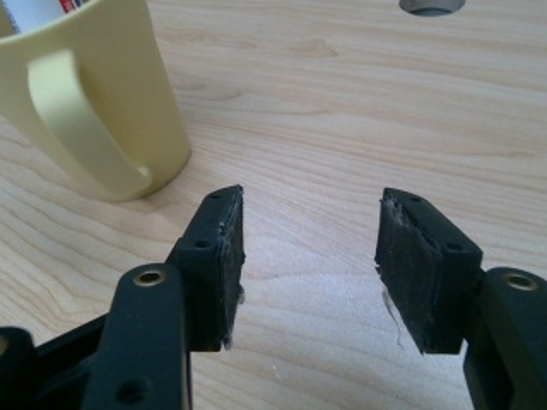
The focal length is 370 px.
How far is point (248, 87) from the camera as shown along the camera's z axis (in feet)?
0.854

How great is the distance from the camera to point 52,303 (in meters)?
0.181

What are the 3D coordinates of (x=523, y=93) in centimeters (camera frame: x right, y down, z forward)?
(14.6, -6.5, 21.2)

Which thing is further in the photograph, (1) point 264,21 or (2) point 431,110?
(1) point 264,21

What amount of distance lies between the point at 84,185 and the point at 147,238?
0.168 ft

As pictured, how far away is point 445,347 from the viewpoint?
0.256 ft

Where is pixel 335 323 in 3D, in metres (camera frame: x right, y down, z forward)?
(0.026, 0.049, 0.151)

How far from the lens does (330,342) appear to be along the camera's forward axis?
0.147 m

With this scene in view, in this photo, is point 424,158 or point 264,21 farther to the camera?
point 264,21

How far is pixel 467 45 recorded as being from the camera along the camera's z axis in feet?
0.815

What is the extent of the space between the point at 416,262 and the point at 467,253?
0.51 inches

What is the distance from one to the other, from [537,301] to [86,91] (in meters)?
0.161

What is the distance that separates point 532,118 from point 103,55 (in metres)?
0.216

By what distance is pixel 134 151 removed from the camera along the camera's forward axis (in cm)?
18.4

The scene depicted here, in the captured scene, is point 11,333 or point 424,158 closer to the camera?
point 11,333

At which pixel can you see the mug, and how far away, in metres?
(65, 87), 0.129 metres

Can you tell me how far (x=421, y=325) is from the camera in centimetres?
8.0

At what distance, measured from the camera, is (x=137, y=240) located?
196 millimetres
